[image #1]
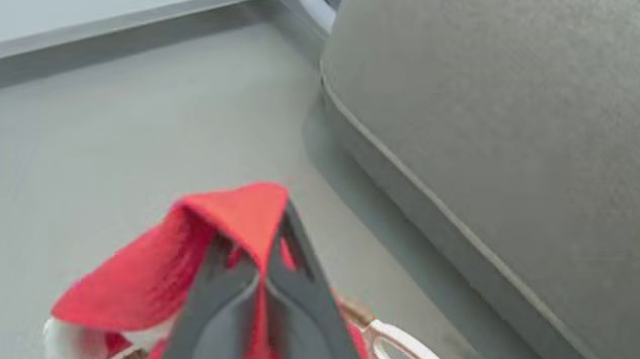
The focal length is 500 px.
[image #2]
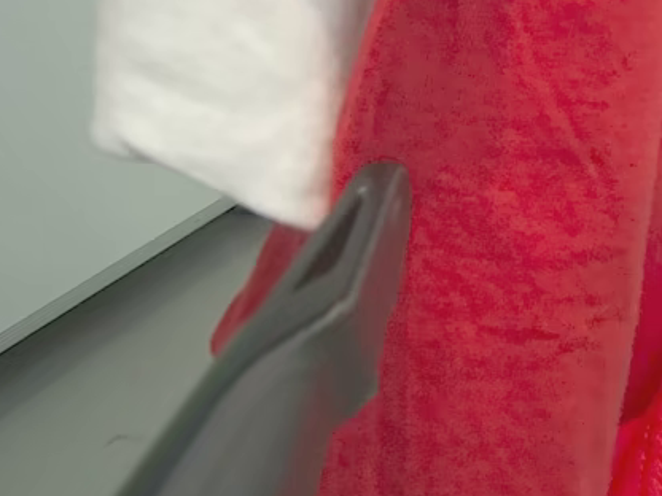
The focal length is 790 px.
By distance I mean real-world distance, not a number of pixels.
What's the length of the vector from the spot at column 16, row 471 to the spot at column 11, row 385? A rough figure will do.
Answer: ~0.11 meters
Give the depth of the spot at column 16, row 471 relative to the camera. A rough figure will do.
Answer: I'd estimate 0.76 meters.
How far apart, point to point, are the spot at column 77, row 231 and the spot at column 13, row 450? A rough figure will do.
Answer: roughly 0.19 meters
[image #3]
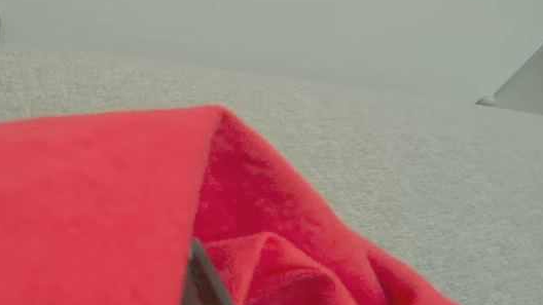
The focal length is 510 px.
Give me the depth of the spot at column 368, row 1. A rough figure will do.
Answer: 0.78 meters, roughly.
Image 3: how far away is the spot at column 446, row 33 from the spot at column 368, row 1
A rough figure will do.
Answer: Approximately 0.18 meters.
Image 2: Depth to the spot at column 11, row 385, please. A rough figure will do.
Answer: Estimated at 0.84 meters.
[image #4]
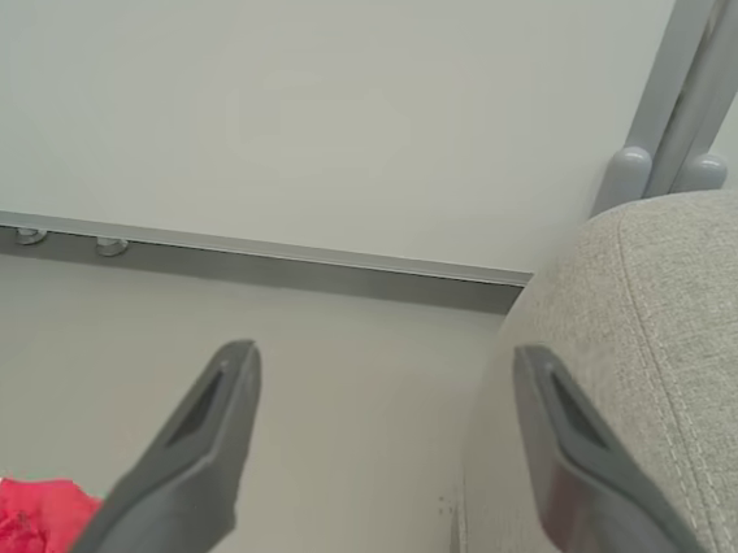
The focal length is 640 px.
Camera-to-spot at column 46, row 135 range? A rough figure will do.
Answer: Roughly 0.70 meters.
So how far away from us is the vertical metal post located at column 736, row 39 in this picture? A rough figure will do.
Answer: 0.57 meters.
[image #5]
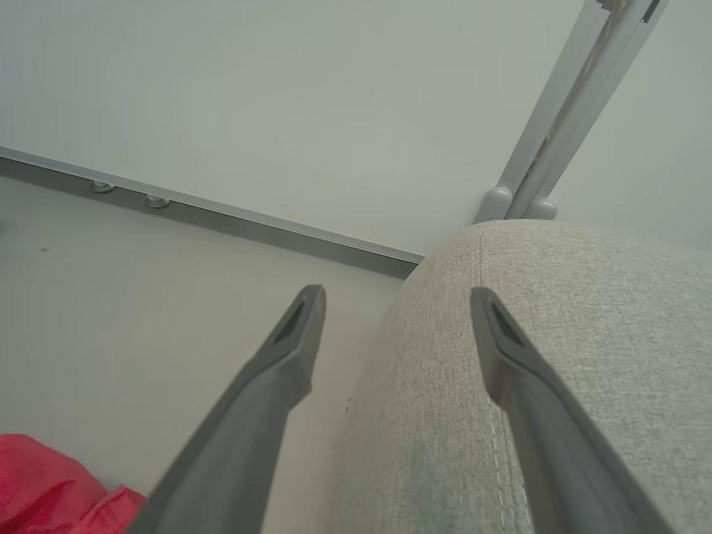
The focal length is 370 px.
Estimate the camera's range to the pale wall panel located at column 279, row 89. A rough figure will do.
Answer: Maybe 0.51 meters.
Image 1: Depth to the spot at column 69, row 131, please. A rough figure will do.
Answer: Roughly 0.59 meters from the viewpoint.
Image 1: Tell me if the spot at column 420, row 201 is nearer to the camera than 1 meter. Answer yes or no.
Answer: yes
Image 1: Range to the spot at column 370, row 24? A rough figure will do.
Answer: Somewhere near 0.47 meters.
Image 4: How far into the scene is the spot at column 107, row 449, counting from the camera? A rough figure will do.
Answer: Roughly 0.61 meters from the viewpoint.
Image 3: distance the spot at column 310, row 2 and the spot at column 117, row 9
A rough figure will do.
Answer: They're about 0.26 meters apart.
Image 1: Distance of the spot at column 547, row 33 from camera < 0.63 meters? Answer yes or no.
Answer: yes
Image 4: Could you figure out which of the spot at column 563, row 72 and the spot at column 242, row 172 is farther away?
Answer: The farther one is the spot at column 242, row 172.
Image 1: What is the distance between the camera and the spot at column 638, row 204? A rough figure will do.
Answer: The depth is 0.35 meters.
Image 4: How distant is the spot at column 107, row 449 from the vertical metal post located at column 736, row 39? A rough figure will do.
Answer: 0.68 meters or so.
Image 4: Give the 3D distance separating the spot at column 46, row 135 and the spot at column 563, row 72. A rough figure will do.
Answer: roughly 0.53 meters
